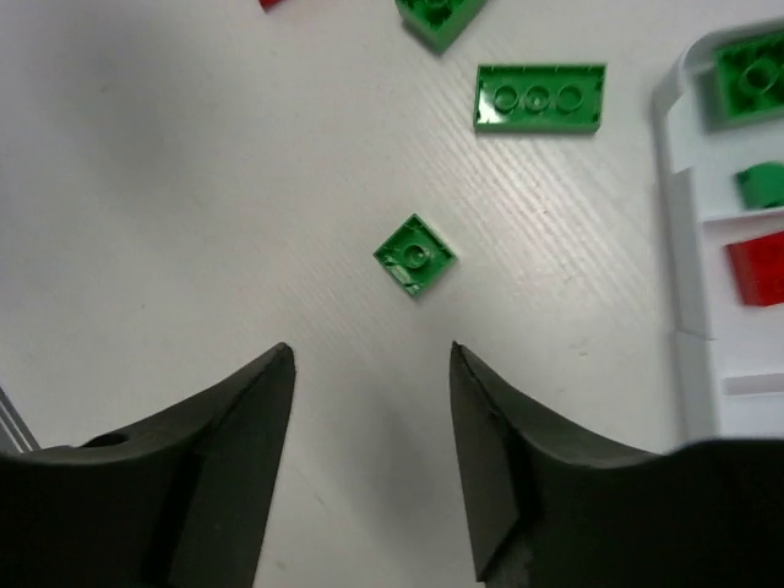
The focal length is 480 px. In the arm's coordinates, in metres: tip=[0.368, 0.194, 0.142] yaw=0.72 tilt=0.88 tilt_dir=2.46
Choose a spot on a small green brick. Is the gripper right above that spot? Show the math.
Small green brick: at (750, 66)
Going straight down, the gripper lands at: (426, 325)
Offset right in the image: about 0.149 m
Offset up in the image: about 0.122 m
Image right, in the arm's axes = (cos(yaw), sin(yaw)) = (cos(0.72), sin(0.72)) = (0.752, 0.659)
Image up, in the arm's axes = (-sin(yaw), cos(yaw)) = (-0.659, 0.752)
Move = offset right * image right + offset up * image up = 0.149 * (0.752, 0.659) + 0.122 * (-0.659, 0.752) = (0.032, 0.190) m
Goal = tip + move = (0.368, 0.194) + (0.032, 0.190) = (0.400, 0.384) m
Length of the move = sqrt(0.032^2 + 0.190^2) = 0.193 m
Lined up (within 0.02 m)? 0.193 >= 0.02, so no
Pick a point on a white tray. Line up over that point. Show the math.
White tray: at (728, 342)
Going straight down, the gripper lands at: (426, 325)
Offset right in the image: about 0.154 m
Offset up in the image: about -0.005 m
Image right, in the arm's axes = (cos(yaw), sin(yaw)) = (cos(0.72), sin(0.72)) = (0.752, 0.659)
Image up, in the arm's axes = (-sin(yaw), cos(yaw)) = (-0.659, 0.752)
Move = offset right * image right + offset up * image up = 0.154 * (0.752, 0.659) + (-0.005) * (-0.659, 0.752) = (0.119, 0.098) m
Goal = tip + move = (0.368, 0.194) + (0.119, 0.098) = (0.487, 0.292) m
Length of the move = sqrt(0.119^2 + 0.098^2) = 0.154 m
Lined up already (within 0.02 m)? 0.154 >= 0.02, so no
